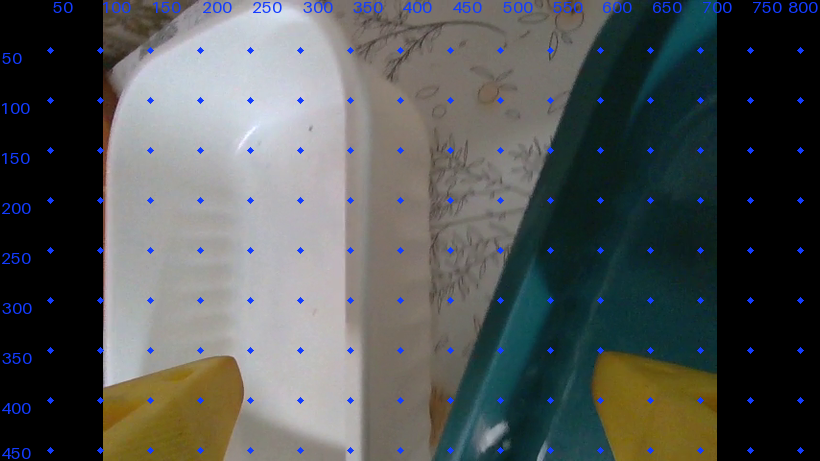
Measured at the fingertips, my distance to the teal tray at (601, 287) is 7.1 centimeters.
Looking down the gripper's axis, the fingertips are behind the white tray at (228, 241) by 14.2 centimeters.
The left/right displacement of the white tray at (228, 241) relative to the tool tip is 11.7 centimeters to the left.
